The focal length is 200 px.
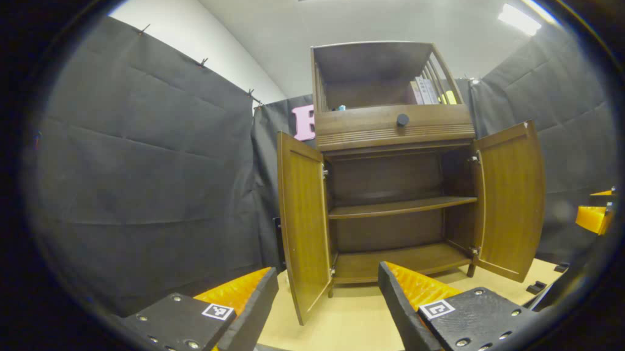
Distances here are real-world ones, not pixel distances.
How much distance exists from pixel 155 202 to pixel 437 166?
4.647 ft

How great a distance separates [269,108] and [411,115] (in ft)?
4.442

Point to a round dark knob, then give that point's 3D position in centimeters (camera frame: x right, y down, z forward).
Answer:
[402, 120], at (26.9, -18.5, 52.2)

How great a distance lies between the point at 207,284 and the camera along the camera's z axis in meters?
0.850

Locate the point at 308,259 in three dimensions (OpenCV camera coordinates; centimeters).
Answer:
(-1.1, 23.6, 44.4)

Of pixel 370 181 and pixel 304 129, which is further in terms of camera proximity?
pixel 304 129

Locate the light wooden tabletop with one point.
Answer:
(346, 323)

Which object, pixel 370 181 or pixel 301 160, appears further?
pixel 370 181

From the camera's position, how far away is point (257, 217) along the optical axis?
1.505 meters

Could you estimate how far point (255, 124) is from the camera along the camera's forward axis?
164.2cm

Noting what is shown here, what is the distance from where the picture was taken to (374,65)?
32.90 inches

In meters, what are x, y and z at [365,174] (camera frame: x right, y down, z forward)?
(0.252, -0.004, 0.916)

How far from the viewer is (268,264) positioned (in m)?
1.416

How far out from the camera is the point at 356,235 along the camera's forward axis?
891 millimetres

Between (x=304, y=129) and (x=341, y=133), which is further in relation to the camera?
(x=304, y=129)

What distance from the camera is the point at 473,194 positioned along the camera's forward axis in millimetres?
541

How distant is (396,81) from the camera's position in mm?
937

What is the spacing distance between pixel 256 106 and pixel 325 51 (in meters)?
1.185

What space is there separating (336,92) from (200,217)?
1.111 m
